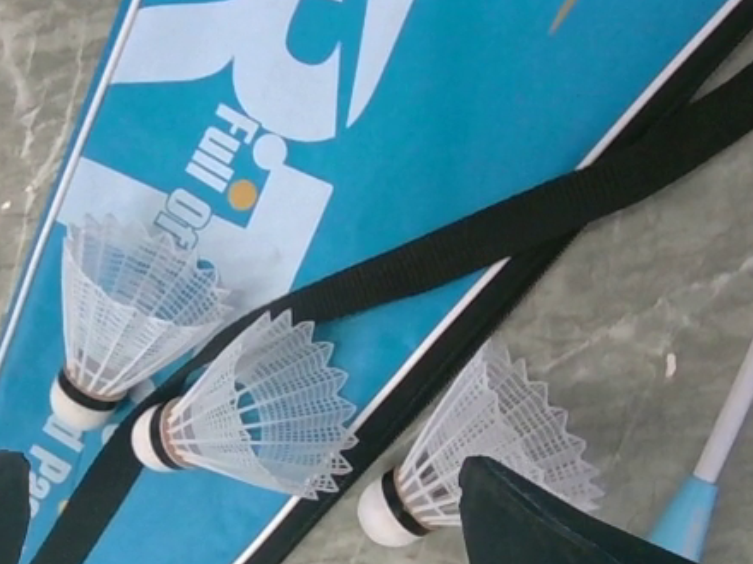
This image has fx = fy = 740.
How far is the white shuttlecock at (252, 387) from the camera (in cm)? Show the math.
True span ~ 5.6 cm
Edge pixels: (236, 477), (267, 314)
Span in pixels = sqrt((267 - 236)**2 + (477 - 314)**2) = 166 px
Depth = focal length * true span / span in pixels = 740 * 5.6 / 166 = 25.0 cm
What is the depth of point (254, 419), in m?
0.263
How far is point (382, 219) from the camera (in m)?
0.270
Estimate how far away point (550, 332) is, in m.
0.268
